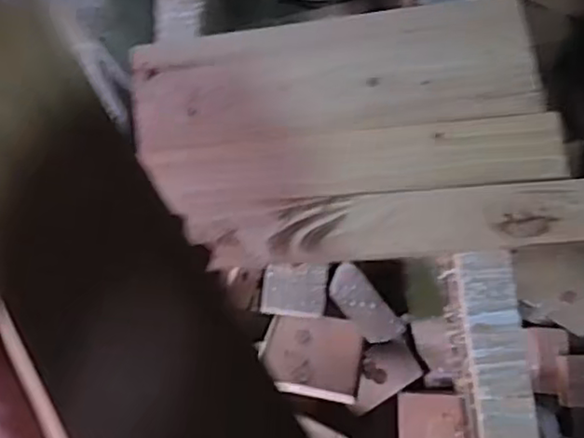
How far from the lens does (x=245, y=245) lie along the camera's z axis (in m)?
0.65

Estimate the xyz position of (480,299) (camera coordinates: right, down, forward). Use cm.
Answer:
(19.0, 8.1, 66.1)

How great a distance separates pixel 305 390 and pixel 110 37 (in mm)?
709

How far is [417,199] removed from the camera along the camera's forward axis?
0.65 metres

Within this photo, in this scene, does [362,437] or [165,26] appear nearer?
[165,26]

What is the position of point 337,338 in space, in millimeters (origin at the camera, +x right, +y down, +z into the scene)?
(87, 228, 1242)

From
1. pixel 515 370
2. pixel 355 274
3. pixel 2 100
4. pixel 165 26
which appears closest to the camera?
pixel 2 100

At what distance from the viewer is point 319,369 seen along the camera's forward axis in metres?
1.25

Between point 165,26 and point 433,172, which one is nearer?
point 433,172

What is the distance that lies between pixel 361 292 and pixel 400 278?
103 mm

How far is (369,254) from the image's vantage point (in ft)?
2.12

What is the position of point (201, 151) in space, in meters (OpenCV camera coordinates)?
(-0.093, -0.070, 0.660)

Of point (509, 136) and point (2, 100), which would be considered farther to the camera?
point (509, 136)

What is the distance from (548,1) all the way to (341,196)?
0.78m

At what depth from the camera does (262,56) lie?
2.245 feet

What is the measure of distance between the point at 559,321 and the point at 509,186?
62.4 cm

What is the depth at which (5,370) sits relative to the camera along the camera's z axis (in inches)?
14.22

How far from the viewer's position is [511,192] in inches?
25.37

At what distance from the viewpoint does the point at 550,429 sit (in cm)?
121.4

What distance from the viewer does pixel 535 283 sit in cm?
113.4

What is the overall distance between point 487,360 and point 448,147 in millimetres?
214

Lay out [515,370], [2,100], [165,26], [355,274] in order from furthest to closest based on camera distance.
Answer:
[355,274], [165,26], [515,370], [2,100]

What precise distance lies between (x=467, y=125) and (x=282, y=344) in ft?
2.35
